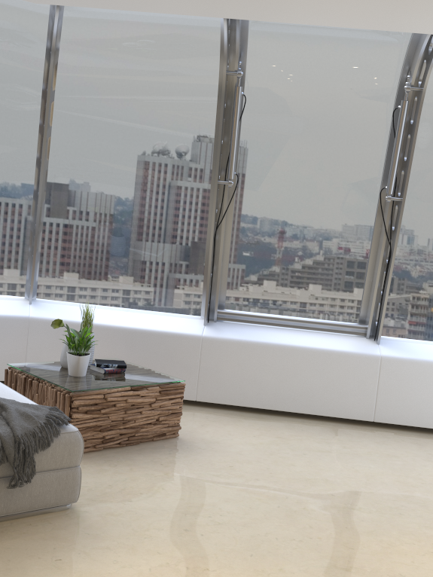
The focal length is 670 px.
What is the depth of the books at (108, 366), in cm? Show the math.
Endpoints: (89, 366), (126, 368)
Actual size ≈ 27.3 cm
Size in pixels = √((126 − 89)² + (368 − 366)²) = 37 px
Distance = focal length × actual size ÷ size in pixels = 670 × 27.3 ÷ 37 = 494.4 cm
